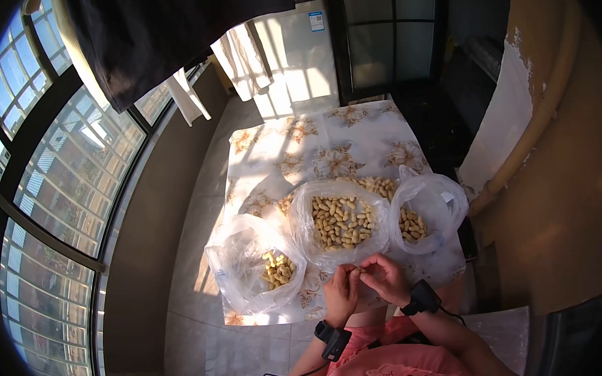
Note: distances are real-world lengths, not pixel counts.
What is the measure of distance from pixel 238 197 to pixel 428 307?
0.553 meters

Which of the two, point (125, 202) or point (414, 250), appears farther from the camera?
point (125, 202)

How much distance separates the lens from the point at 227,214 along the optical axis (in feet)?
1.905

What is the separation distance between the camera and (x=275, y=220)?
55.0 cm

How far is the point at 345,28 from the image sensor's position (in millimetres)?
918

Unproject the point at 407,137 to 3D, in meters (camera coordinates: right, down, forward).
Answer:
(0.331, -0.155, 0.602)

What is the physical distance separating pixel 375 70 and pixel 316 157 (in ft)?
3.137

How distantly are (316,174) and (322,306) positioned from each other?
0.346 m

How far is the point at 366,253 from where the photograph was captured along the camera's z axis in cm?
42.8

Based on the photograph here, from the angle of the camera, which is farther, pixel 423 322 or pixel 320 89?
pixel 320 89

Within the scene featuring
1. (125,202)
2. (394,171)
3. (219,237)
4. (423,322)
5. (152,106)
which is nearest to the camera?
(423,322)

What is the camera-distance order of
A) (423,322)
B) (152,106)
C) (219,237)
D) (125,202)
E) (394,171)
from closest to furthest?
1. (423,322)
2. (219,237)
3. (394,171)
4. (125,202)
5. (152,106)

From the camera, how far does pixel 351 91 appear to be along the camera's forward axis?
1293 mm

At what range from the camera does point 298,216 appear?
457 millimetres

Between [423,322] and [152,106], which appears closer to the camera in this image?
[423,322]

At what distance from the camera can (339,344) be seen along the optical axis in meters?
0.309

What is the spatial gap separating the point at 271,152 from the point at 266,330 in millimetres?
811

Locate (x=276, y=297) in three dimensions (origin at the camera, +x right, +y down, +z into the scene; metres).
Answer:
(-0.048, 0.215, 0.382)

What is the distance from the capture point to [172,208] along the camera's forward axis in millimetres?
1150

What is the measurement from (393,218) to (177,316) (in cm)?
127.1

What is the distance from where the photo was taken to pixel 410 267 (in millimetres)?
411

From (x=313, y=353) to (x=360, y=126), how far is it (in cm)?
64.1

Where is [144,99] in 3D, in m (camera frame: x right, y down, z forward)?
(-1.196, -0.660, 1.221)
